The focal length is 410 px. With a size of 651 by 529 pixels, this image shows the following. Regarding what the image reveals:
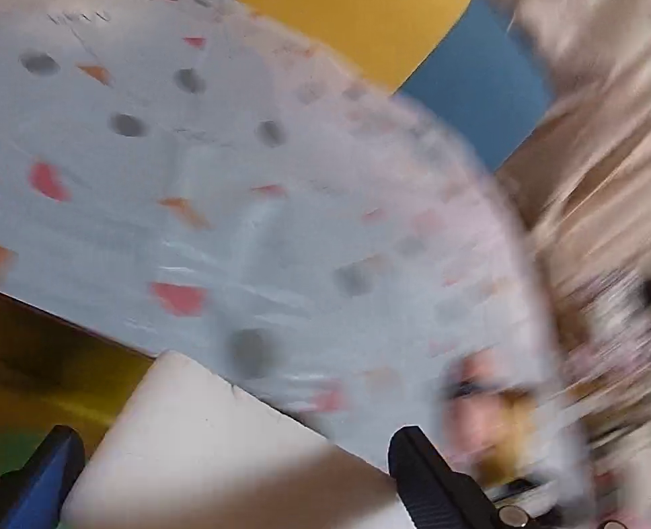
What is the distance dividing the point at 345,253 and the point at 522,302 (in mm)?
460

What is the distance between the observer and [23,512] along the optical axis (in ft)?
0.183

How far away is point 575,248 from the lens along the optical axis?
1.339 metres

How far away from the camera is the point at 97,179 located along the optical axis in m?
0.228

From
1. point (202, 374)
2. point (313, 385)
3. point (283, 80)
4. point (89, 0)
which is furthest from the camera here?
point (283, 80)

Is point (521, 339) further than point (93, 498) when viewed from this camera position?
Yes

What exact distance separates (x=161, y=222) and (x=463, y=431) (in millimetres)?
322

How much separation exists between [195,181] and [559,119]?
120.6 centimetres

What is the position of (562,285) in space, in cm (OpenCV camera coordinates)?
(86.2, 4.7, 131.2)

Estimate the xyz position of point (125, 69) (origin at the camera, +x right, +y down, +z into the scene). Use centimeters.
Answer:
(-16.6, -18.0, 30.8)

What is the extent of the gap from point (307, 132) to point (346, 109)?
20.1 centimetres

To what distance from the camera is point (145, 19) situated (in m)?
0.352

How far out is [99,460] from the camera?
0.081 metres

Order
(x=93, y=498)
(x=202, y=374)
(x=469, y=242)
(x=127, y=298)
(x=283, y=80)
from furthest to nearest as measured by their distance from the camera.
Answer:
1. (x=469, y=242)
2. (x=283, y=80)
3. (x=127, y=298)
4. (x=202, y=374)
5. (x=93, y=498)

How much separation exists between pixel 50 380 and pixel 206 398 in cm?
10.8

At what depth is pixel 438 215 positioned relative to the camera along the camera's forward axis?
2.003ft

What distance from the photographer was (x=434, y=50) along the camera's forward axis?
80.9cm

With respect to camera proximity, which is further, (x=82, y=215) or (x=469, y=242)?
(x=469, y=242)

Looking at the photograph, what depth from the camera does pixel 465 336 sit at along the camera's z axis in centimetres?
50.2

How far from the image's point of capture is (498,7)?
2.752 feet

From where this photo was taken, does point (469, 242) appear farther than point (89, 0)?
Yes

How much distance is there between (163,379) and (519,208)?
1.333 m

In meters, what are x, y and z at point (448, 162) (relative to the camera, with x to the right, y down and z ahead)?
(0.235, -0.192, 0.739)
